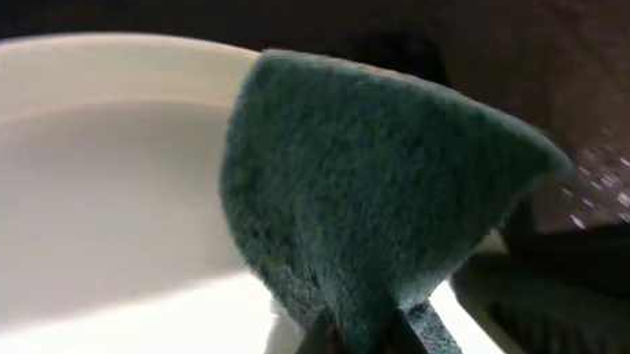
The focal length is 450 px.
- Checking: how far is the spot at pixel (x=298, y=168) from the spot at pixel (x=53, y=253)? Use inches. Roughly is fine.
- about 2 in
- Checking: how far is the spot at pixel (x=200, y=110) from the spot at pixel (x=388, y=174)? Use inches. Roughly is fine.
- about 2 in
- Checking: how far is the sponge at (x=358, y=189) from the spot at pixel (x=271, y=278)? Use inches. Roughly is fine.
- about 1 in
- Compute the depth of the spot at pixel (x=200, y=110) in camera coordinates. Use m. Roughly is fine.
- about 0.10 m
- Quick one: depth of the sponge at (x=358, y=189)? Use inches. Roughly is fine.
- about 3 in
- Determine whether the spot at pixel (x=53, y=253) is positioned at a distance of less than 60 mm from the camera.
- no
